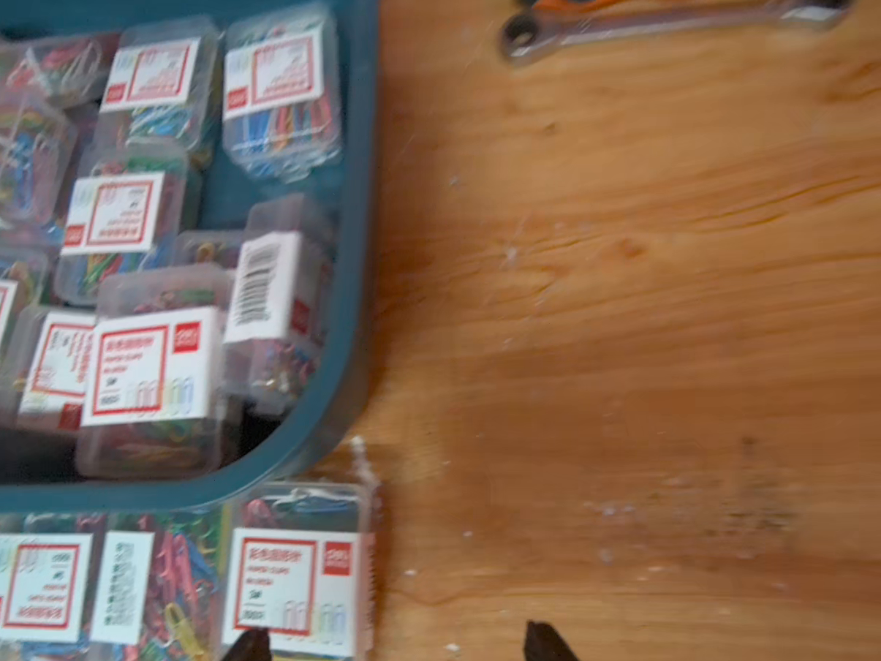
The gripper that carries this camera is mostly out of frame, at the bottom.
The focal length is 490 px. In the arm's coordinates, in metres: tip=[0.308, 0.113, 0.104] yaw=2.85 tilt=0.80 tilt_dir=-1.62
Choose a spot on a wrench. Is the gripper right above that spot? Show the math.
Wrench: at (678, 17)
Spot straight below the gripper: (460, 603)
Offset right in the image ≈ 0.101 m
Offset up in the image ≈ 0.223 m
Image right, in the arm's axes = (cos(yaw), sin(yaw)) = (cos(2.85), sin(2.85)) = (-0.958, 0.287)
Image up, in the arm's axes = (-sin(yaw), cos(yaw)) = (-0.287, -0.958)
Move = offset right × image right + offset up × image up = 0.101 × (-0.958, 0.287) + 0.223 × (-0.287, -0.958) = (-0.161, -0.185) m
Goal = tip + move = (0.308, 0.113) + (-0.161, -0.185) = (0.147, -0.072) m
Length of the move = √((-0.161)² + (-0.185)²) = 0.245 m
Lined up (within 0.02 m)? 0.245 ≥ 0.02, so no
